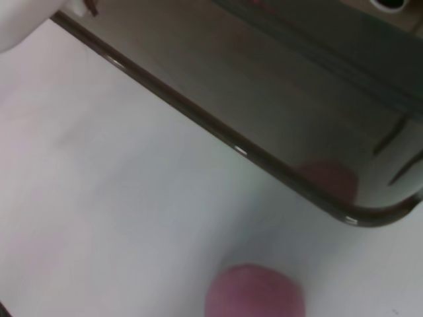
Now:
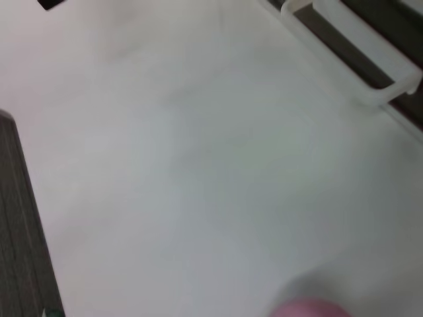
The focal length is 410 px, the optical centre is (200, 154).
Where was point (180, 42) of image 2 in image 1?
[52, 82]
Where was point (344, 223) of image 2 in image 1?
[231, 207]
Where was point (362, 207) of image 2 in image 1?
[240, 191]
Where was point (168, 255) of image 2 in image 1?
[106, 275]
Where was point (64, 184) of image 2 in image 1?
out of view
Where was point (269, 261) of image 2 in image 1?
[186, 253]
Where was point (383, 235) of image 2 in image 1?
[259, 207]
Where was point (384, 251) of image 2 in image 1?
[263, 219]
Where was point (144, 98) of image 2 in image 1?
[36, 144]
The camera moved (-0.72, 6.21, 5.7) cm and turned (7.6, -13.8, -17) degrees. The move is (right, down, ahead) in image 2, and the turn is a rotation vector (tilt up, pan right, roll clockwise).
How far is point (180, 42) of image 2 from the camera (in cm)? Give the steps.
In image 1: (52, 82)
Lens distortion: small
Corrected for the turn = (52, 82) rotated by (-7.6, 13.8, 17) degrees = (175, 115)
Shift in y = 115 - 42 = 73 px
Pixels from centre = 115 - 154 = -39 px
Depth = (focal length * move down - pixels from centre * move ahead) / shift = (410 * 6.21 - (-39) * 5.7) / 73 = (2546.1 - (-222.3)) / 73 = 2768.4 / 73 = 37.9 cm
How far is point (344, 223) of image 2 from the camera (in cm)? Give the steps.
In image 1: (231, 207)
Lens distortion: small
Corrected for the turn = (231, 207) rotated by (-7.6, 13.8, 17) degrees = (308, 289)
Shift in y = 289 - 223 = 66 px
Pixels from centre = 289 - 154 = 135 px
Depth = (focal length * move down - pixels from centre * move ahead) / shift = (410 * 6.21 - 135 * 5.7) / 66 = (2546.1 - 769.5) / 66 = 1776.6 / 66 = 26.9 cm
